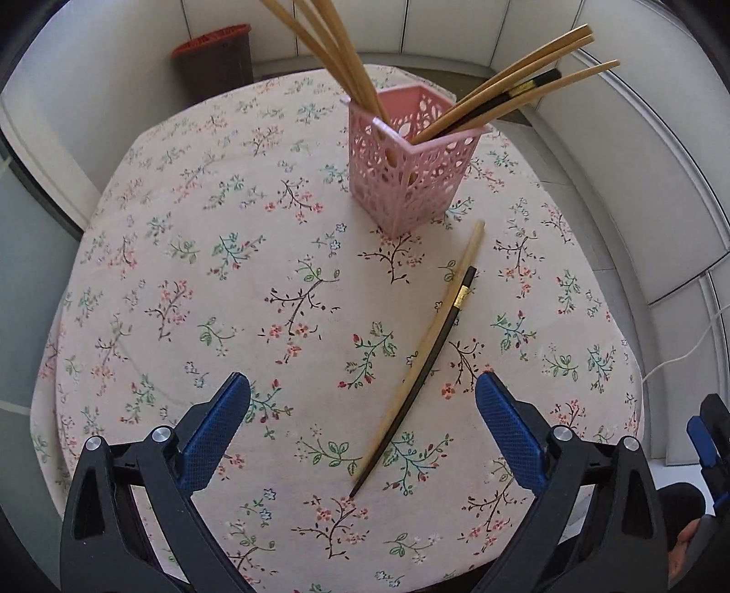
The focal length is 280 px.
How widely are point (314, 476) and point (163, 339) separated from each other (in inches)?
6.28

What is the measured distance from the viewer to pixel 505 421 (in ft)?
0.264

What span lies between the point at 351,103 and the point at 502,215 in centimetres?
17.8

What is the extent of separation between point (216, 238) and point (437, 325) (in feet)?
0.661

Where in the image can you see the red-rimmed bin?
(215, 64)

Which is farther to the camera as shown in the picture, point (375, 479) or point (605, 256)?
point (605, 256)

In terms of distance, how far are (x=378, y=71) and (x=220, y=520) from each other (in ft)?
1.875

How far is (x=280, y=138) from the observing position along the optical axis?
277 millimetres

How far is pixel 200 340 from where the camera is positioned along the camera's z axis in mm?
189

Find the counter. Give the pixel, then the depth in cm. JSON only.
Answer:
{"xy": [183, 283], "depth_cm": 20.6}

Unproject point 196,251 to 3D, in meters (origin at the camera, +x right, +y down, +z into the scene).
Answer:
(-0.152, -0.043, 0.218)

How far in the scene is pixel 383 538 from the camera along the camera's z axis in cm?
14.2

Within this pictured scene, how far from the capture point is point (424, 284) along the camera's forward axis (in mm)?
215

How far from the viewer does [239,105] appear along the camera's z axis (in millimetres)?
301

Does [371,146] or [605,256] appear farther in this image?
[605,256]

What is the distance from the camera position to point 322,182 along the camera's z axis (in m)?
0.251

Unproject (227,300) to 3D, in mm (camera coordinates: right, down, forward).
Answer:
(-108, 2, 203)

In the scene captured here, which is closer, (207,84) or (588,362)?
(588,362)

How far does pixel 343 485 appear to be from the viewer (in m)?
0.158
